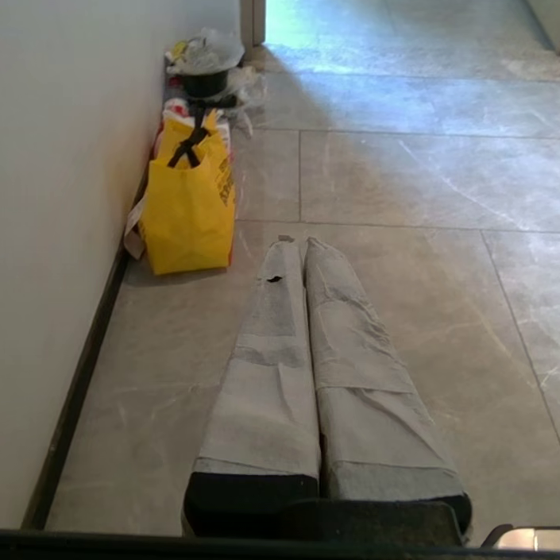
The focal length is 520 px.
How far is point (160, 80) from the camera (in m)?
1.37
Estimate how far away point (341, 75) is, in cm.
175.0
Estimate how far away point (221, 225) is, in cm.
101.6
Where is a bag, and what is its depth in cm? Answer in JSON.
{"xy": [186, 223], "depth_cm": 96.1}
